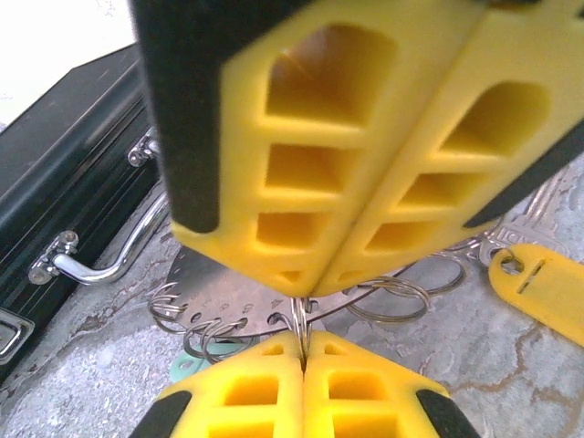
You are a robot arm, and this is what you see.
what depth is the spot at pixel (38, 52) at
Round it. 17 inches
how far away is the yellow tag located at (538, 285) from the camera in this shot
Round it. 4 inches
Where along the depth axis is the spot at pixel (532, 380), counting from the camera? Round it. 4 inches
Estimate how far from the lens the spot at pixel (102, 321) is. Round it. 8 inches
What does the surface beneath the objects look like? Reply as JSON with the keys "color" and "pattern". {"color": "grey", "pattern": "mottled, stone-like"}
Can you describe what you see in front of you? My yellow gripper fingers are at some thin metal rings by a metal plate with holes along its edge, with a black case with a shiny metal handle on the left and a yellow tag on the right.
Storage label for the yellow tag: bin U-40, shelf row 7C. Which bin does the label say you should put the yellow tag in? Bin U-40
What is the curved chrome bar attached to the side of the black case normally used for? Carrying the case
